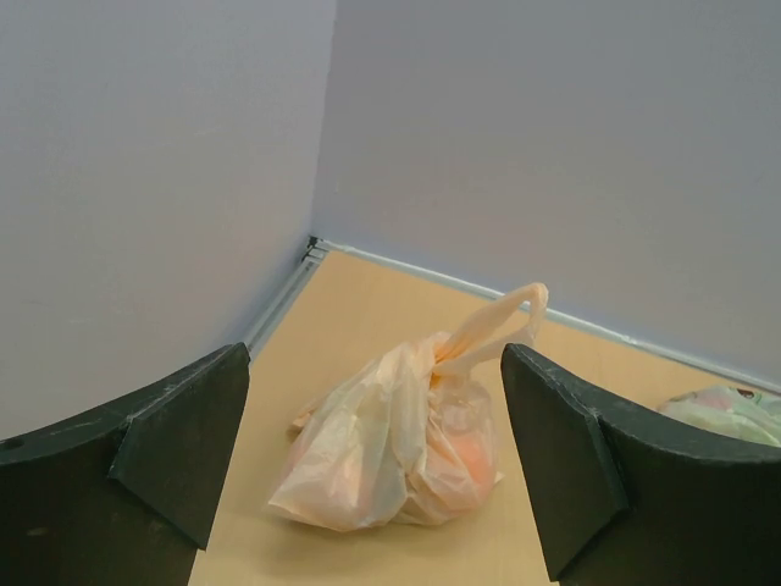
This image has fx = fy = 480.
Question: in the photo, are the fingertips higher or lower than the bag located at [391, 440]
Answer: higher

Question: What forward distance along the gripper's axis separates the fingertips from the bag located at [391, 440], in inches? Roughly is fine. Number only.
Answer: 4

